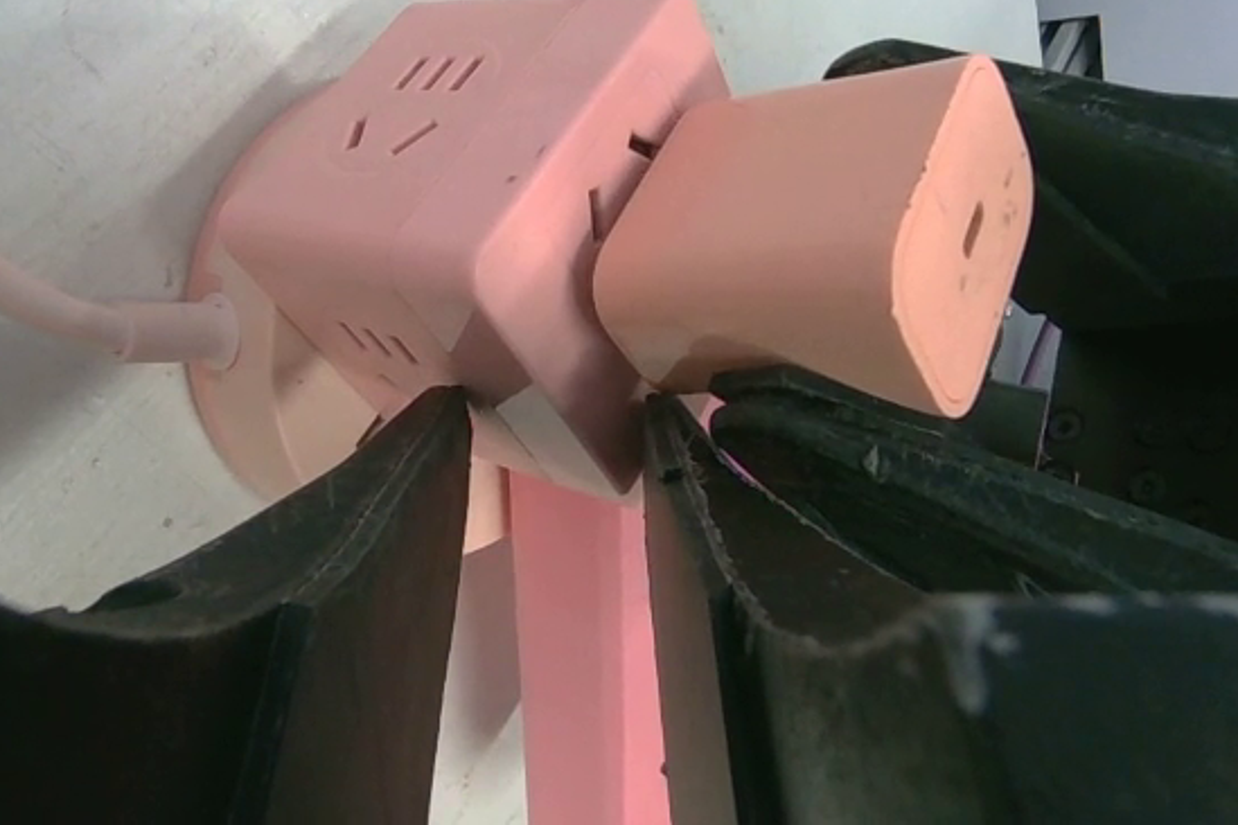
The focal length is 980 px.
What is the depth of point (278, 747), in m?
0.061
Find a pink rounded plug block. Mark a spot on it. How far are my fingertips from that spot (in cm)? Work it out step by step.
Where the fingertips would meet: pixel (549, 407), depth ~ 14.9 cm
Pink rounded plug block: pixel (817, 240), depth ~ 10.5 cm
Ahead = object depth - fingertip depth = 10.5 - 14.9 = -4.4 cm
Right of the fingertips ~ 3.0 cm
Down from the fingertips ~ -2.3 cm
Total distance = sqrt(ahead**2 + right**2 + down**2) = sqrt((-4.4)**2 + 3.0**2 + (-2.3)**2) = 5.8 cm
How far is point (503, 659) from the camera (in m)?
0.270
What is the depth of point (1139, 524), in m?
0.107
